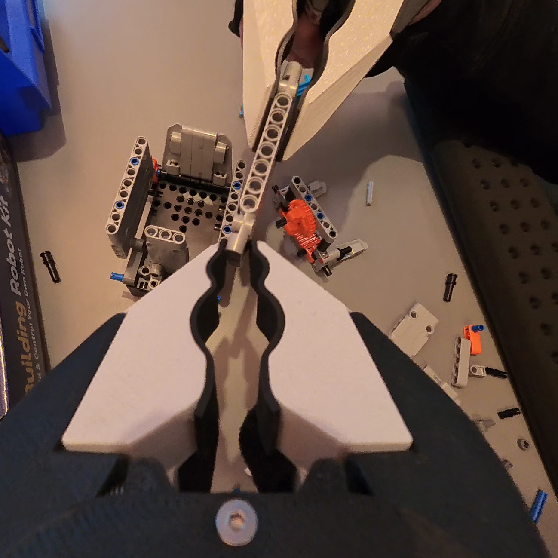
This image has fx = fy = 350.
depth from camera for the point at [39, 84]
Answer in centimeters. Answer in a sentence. Relative to the camera, the point at [39, 84] sits at a depth of 23.6 cm.
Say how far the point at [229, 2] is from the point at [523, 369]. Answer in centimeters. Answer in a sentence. The distance separating the point at [229, 2] and the point at [523, 369] is roughly 44.3 cm.
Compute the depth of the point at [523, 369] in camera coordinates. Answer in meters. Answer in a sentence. The range from the camera to the point at [523, 369] is 0.292 m.
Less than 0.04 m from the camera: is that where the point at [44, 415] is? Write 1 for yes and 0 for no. 0
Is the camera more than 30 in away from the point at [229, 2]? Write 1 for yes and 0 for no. 0
